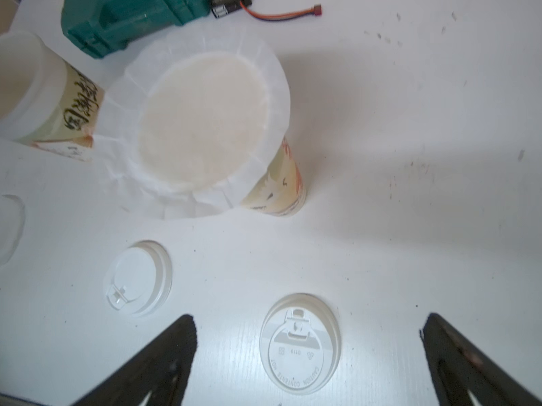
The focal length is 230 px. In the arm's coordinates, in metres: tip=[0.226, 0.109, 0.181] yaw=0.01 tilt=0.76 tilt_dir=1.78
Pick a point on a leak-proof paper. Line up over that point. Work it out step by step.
Leak-proof paper: at (203, 120)
Going straight down, the gripper lands at: (335, 290)
Offset right in the image: about -0.065 m
Offset up in the image: about 0.103 m
Image right, in the arm's axes = (cos(yaw), sin(yaw)) = (cos(0.01), sin(0.01)) = (1.000, 0.010)
Image up, in the arm's axes = (-sin(yaw), cos(yaw)) = (-0.010, 1.000)
Move = offset right * image right + offset up * image up = -0.065 * (1.000, 0.010) + 0.103 * (-0.010, 1.000) = (-0.066, 0.102) m
Target = tip + move = (0.226, 0.109) + (-0.066, 0.102) = (0.160, 0.211) m
Length of the move = sqrt((-0.066)^2 + 0.102^2) = 0.121 m
Lined up before moving (within 0.02 m)? 0.121 >= 0.02, so no
